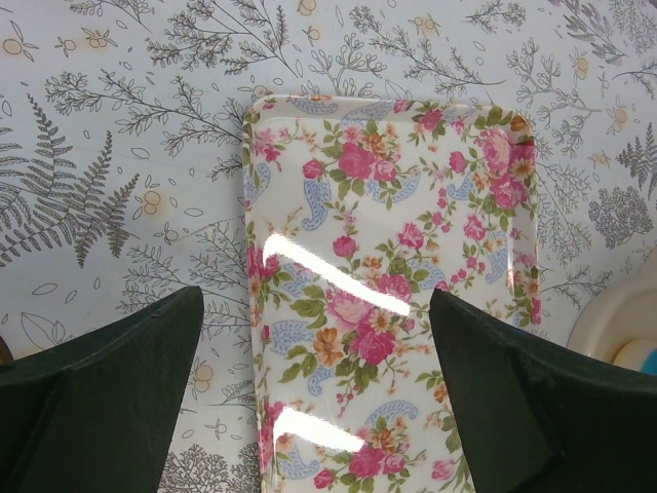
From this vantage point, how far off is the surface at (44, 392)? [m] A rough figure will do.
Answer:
0.06 m.
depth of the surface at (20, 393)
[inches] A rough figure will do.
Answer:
It's about 2 in away.
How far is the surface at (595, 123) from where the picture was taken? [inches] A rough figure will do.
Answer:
13 in, roughly.
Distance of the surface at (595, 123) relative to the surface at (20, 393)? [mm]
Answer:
Just about 411 mm.
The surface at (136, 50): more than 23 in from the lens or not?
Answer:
No.
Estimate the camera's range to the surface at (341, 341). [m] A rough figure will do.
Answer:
Its depth is about 0.27 m.
